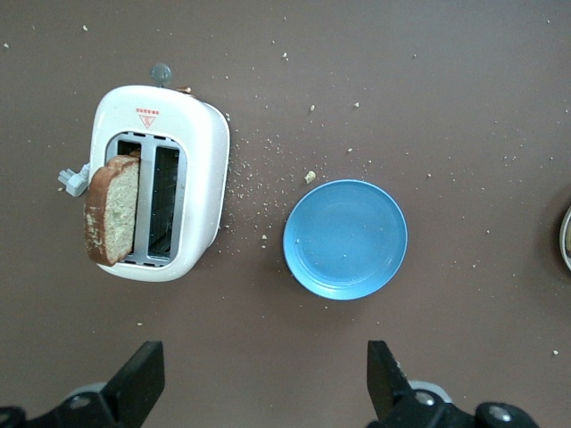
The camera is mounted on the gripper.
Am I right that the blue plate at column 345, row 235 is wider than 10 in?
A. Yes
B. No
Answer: B
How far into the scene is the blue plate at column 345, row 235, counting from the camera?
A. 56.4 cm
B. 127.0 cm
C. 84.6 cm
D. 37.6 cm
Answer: A
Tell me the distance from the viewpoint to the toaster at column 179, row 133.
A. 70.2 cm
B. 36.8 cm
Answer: B
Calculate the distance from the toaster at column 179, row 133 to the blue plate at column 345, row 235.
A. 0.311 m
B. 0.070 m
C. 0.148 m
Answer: A
